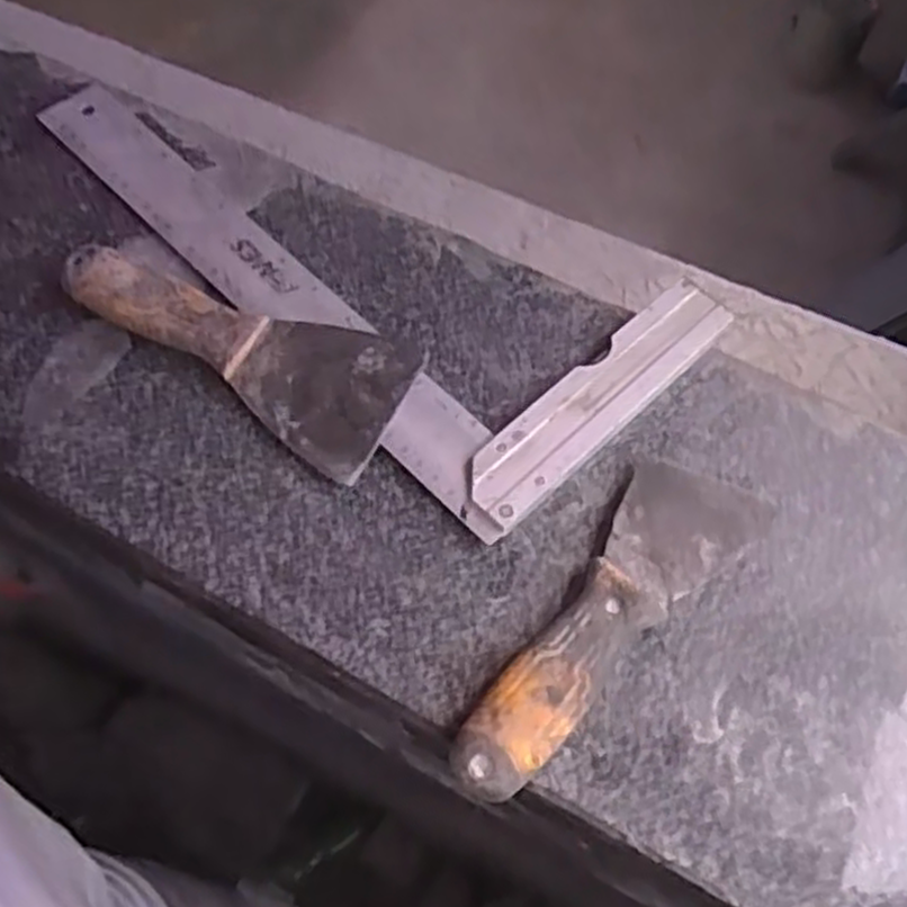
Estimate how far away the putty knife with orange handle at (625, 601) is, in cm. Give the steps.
Endpoints: (726, 485), (451, 771)
Actual size: about 15.9 cm
Size in pixels = sqrt((726 - 451)^2 + (771 - 485)^2) = 397 px
Focal length: about 900 px
Depth = focal length * actual size / size in pixels = 900 * 15.9 / 397 = 36.0 cm
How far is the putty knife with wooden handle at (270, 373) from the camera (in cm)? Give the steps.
Endpoints: (71, 252), (386, 426)
Actual size: about 16.8 cm
Size in pixels = sqrt((386 - 71)^2 + (426 - 252)^2) = 360 px
Depth = focal length * actual size / size in pixels = 900 * 16.8 / 360 = 42.0 cm
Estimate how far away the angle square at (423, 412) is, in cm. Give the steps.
Endpoints: (96, 84), (538, 504)
Actual size: about 30.5 cm
Size in pixels = sqrt((538 - 96)^2 + (504 - 84)^2) = 610 px
Depth = focal length * actual size / size in pixels = 900 * 30.5 / 610 = 45.0 cm
